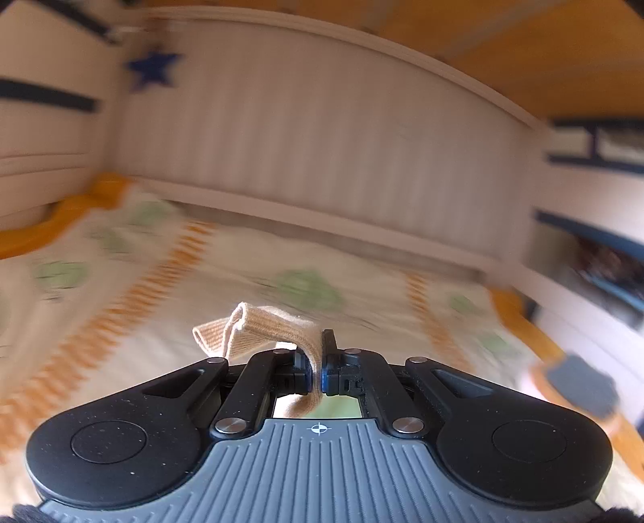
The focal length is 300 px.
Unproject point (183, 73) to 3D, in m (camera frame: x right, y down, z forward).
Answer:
(-0.540, -0.784, 0.925)

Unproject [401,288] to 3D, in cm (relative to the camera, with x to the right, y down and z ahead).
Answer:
(31.4, 7.4, 110.4)

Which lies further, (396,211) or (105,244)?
(396,211)

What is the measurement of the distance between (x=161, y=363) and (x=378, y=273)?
0.83 m

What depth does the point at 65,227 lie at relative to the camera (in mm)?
646

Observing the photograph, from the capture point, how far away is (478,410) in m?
0.06

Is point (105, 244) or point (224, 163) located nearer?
point (105, 244)

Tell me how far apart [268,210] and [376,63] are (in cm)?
75.1

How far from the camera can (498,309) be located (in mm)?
1090

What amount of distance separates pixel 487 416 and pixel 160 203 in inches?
44.90

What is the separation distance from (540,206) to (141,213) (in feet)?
5.40

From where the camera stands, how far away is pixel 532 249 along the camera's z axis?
3.650 feet

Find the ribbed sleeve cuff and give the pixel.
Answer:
[261, 328]

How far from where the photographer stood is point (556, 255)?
3.375 feet

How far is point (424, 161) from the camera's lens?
114.3 centimetres

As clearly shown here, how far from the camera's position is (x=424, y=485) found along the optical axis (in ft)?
0.14

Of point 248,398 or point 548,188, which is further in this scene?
point 548,188

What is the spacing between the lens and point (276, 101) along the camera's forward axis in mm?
1016
